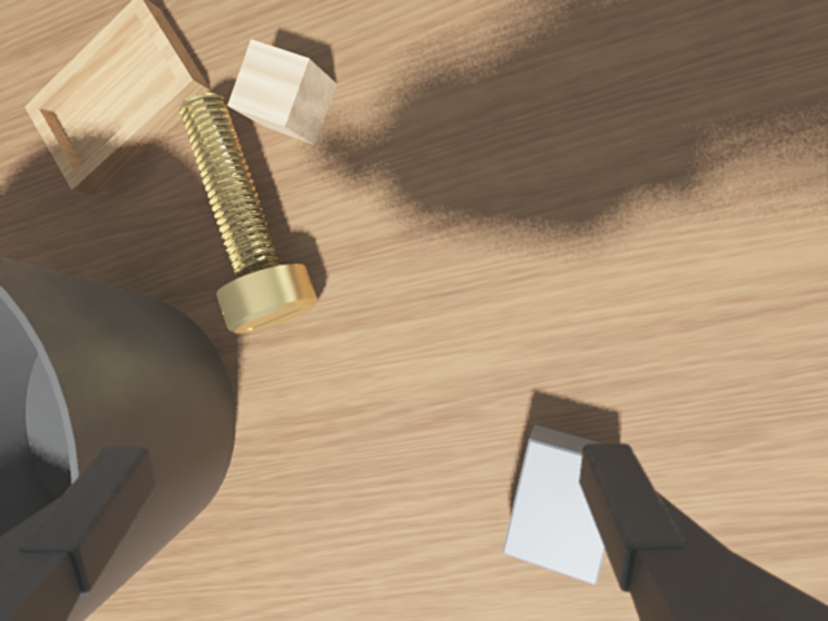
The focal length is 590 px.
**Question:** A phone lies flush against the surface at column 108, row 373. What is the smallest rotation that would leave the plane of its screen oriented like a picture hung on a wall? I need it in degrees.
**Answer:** 9°.

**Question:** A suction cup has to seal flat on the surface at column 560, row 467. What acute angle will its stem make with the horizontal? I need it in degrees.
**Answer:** 90°.

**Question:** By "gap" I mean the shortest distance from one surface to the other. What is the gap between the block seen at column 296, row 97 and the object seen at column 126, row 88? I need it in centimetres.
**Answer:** 3.2 centimeters.

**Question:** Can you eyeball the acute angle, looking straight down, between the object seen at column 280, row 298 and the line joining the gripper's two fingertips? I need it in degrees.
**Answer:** 70°.

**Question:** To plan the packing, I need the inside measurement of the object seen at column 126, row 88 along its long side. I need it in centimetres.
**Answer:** 6.8 centimeters.

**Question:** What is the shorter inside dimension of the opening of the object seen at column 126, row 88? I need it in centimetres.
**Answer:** 3.8 centimeters.

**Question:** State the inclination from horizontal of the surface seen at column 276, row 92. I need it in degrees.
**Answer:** 0°.

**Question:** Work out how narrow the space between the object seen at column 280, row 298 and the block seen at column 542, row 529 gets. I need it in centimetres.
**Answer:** 10.1 centimeters.

